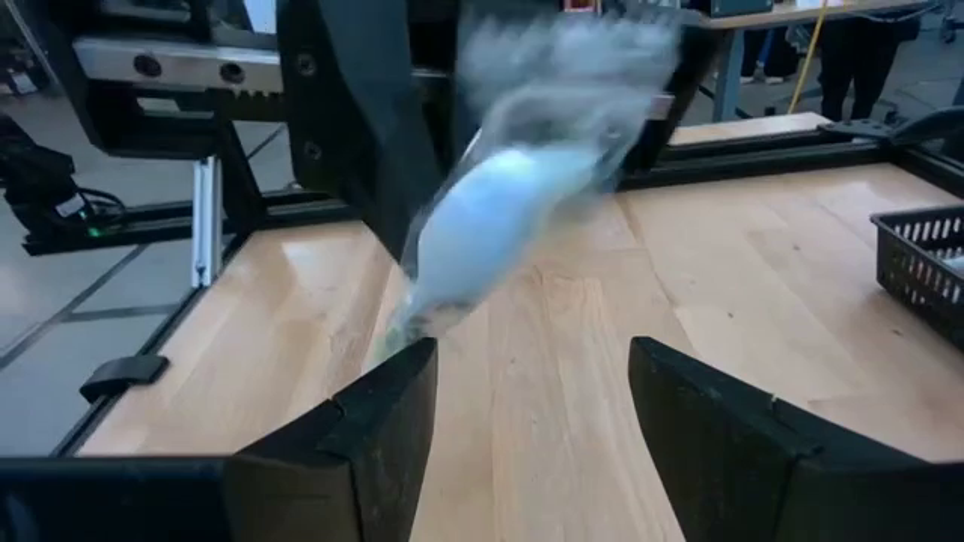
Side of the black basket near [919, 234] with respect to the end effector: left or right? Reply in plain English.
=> Relative to the gripper, the black basket near [919, 234] is on the right.
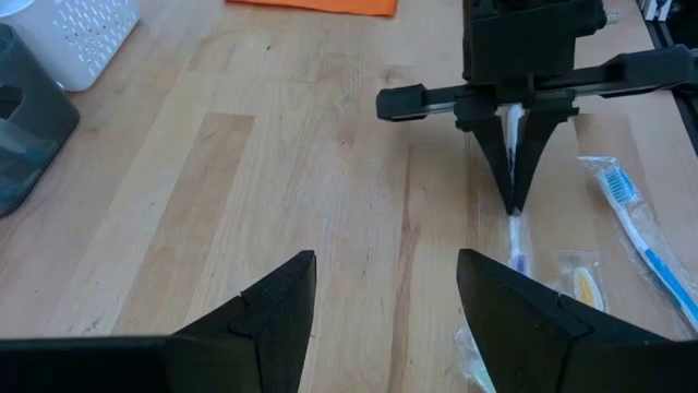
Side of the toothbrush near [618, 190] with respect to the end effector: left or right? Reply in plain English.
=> Relative to the gripper, the toothbrush near [618, 190] is on the right.
